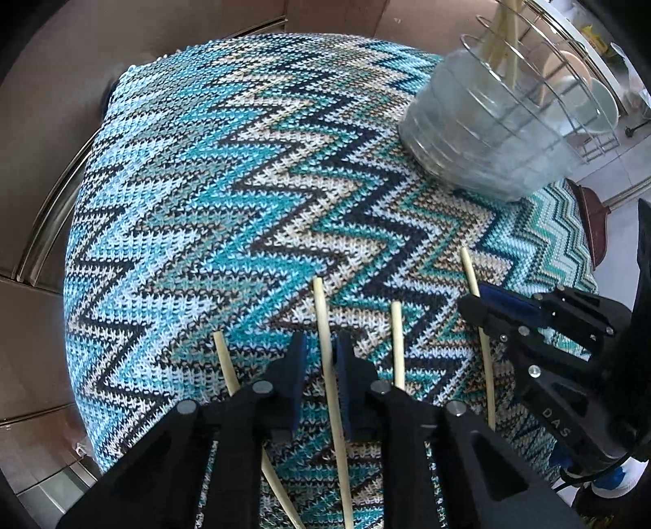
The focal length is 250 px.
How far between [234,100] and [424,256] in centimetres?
17.2

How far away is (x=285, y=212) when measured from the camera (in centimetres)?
13.2

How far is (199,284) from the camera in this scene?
11.7 centimetres

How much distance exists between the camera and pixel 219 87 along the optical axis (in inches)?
5.67

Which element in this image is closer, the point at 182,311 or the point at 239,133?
the point at 182,311

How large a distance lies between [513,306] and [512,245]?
7.3 cm

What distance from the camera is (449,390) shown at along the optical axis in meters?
0.128

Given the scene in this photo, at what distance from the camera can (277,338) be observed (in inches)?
4.70

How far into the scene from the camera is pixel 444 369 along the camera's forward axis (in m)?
0.130

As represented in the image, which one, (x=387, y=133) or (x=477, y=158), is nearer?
(x=477, y=158)

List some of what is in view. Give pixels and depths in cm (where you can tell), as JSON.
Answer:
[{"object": "wire basket", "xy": [488, 134]}, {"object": "blue zigzag knit mat", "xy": [212, 171], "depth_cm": 13.0}]

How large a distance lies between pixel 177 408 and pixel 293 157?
141 millimetres

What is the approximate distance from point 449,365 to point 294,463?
0.350 ft

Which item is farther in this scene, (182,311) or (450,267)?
(450,267)

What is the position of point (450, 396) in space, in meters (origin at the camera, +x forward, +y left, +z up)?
(0.127, -0.080, -0.076)

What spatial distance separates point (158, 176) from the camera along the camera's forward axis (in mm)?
124

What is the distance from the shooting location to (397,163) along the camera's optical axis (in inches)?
6.07

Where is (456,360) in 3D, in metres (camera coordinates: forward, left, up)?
(0.132, -0.083, -0.054)
